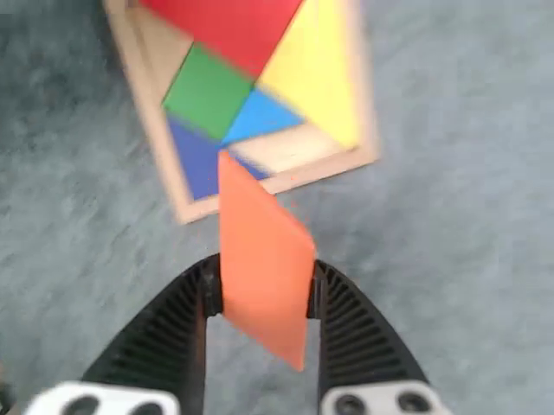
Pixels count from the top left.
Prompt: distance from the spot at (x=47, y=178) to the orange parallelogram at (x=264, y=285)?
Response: Around 15.2 cm.

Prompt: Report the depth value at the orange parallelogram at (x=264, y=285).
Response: Around 11.6 cm.

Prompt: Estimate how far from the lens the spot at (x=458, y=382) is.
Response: Around 31.3 cm.

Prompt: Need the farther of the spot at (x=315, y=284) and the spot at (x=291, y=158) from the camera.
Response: The spot at (x=291, y=158).

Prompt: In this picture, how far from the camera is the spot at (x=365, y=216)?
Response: Around 25.5 cm.

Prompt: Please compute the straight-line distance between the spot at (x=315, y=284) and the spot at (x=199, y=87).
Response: Around 13.2 cm.

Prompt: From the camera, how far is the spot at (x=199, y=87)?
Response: Around 20.2 cm.

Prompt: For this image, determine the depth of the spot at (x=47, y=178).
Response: Around 20.4 cm.

